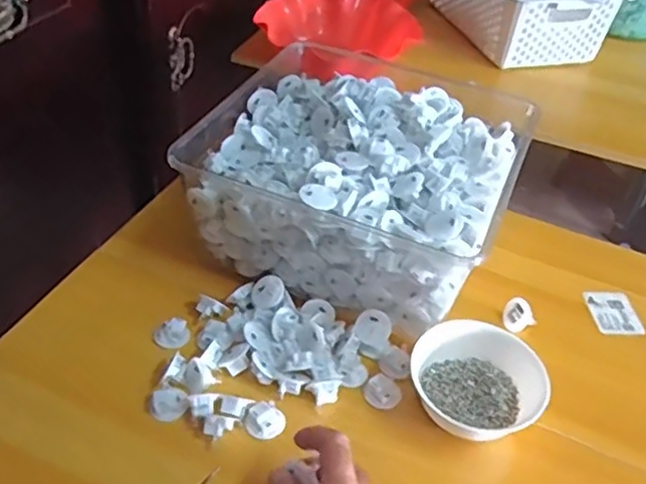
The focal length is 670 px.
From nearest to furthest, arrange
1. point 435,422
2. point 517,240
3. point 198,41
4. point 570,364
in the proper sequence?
point 435,422
point 570,364
point 517,240
point 198,41

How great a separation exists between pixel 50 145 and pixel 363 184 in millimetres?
403

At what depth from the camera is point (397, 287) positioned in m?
0.607

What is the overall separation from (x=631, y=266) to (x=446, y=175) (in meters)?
0.275

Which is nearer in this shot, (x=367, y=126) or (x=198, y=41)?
(x=367, y=126)

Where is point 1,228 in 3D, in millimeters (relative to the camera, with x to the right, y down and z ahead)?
(-374, -16, 767)

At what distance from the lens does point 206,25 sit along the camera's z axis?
0.919 metres

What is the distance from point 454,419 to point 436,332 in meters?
0.076

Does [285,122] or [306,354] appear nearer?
[306,354]

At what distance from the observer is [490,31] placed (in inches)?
38.32

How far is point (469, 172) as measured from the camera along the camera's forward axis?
64.7cm

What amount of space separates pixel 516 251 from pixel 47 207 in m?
0.560

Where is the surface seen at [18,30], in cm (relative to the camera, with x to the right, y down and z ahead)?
(-31.4, -21.8, 68.1)

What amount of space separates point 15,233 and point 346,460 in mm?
525

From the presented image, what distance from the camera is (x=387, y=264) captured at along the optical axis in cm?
58.6

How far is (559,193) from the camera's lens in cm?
179.6

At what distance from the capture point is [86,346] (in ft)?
2.031

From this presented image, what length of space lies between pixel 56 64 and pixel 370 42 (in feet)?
1.449

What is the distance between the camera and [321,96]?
0.713 meters

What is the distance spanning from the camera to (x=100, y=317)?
647 millimetres

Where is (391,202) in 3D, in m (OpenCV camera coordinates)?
(0.064, -0.037, 0.624)

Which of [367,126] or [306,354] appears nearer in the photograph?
[306,354]

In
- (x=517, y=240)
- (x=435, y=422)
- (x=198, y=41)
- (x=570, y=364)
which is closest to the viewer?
(x=435, y=422)
